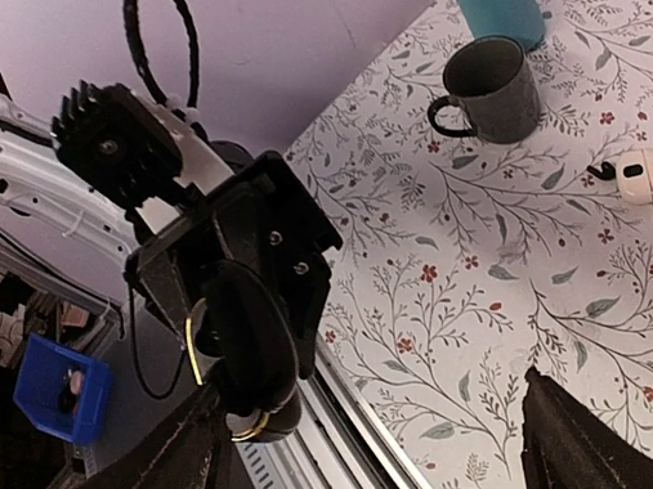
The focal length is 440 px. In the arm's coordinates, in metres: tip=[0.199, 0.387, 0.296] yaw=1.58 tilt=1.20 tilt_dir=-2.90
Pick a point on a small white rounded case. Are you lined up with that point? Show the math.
Small white rounded case: pixel (638, 178)
Where the gripper would land if it went straight down: (563, 443)
Gap right in the image ≈ 0.121 m
Gap up in the image ≈ 0.199 m
Image right, in the arm's axes = (cos(yaw), sin(yaw)) = (cos(1.58), sin(1.58)) = (-0.009, 1.000)
Image up, in the arm's axes = (-sin(yaw), cos(yaw)) = (-1.000, -0.009)
Move = gap right * image right + gap up * image up = 0.121 * (-0.009, 1.000) + 0.199 * (-1.000, -0.009) = (-0.200, 0.119) m
New position = tip + move = (0.199, 0.387) + (-0.200, 0.119) = (-0.001, 0.506) m
Length of the move = sqrt((-0.200)^2 + 0.119^2) = 0.233 m
Lined up (within 0.02 m)? 0.233 >= 0.02, so no
